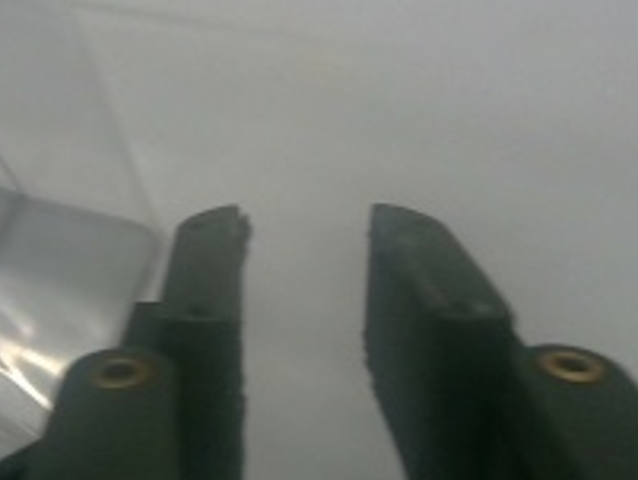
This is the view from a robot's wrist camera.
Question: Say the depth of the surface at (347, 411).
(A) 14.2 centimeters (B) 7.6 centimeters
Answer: A

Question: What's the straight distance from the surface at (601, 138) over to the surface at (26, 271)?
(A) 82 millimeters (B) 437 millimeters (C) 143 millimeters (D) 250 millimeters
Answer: C

